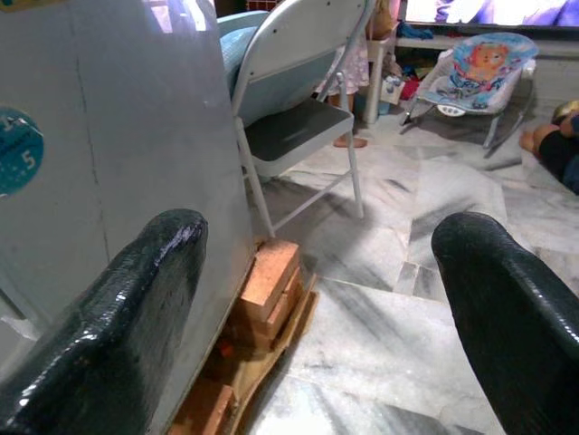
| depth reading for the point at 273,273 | 84.7 cm |
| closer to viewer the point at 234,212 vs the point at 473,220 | the point at 473,220 |
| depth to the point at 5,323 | 34.9 cm |
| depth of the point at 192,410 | 73.3 cm |
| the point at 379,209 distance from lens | 128.5 cm |
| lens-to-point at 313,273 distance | 107.8 cm |
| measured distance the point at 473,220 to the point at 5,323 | 42.4 cm |
